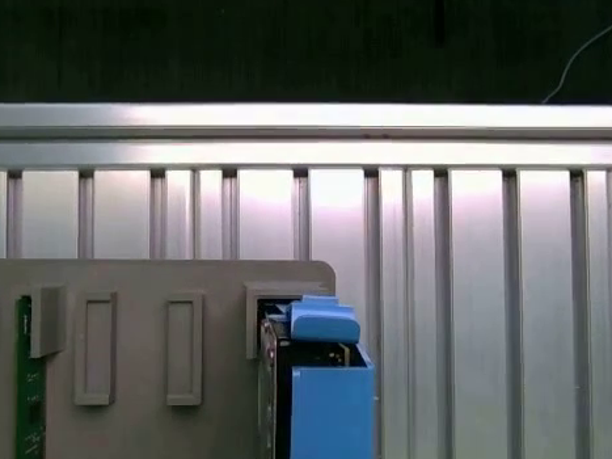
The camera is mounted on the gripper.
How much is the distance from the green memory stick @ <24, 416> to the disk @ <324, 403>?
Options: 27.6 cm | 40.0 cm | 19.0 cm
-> 19.0 cm
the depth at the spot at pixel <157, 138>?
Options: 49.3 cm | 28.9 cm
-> 28.9 cm
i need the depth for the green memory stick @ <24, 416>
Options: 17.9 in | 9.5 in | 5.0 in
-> 9.5 in
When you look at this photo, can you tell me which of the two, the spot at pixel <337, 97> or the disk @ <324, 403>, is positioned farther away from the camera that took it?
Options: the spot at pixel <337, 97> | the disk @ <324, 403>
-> the spot at pixel <337, 97>
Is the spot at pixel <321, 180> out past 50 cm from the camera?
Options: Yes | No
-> No
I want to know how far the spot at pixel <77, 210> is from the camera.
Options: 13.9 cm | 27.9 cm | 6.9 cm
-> 27.9 cm
